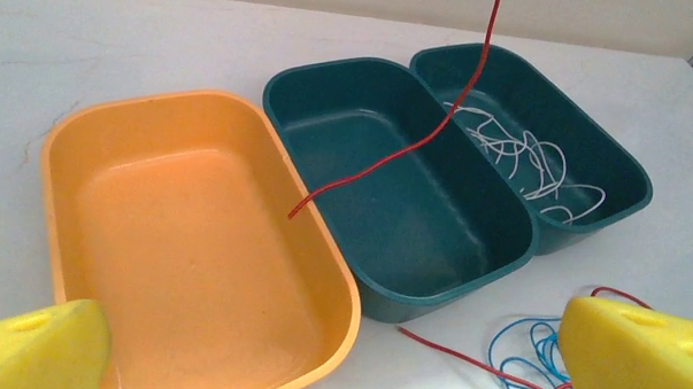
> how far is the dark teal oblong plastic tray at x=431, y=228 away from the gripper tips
32.4 centimeters.
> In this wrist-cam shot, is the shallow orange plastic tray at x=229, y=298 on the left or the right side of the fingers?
Left.
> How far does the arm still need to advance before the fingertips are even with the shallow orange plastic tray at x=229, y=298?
17.7 centimeters.
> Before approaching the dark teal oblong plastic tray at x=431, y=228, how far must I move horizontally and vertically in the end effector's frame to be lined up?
Right 9.0 centimeters, down 16.2 centimeters.
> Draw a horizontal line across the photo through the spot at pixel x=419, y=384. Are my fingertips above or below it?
Above.
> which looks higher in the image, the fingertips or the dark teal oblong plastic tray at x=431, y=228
The dark teal oblong plastic tray at x=431, y=228.
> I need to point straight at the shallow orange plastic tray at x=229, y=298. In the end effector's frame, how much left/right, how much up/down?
Left 7.2 centimeters, down 16.2 centimeters.
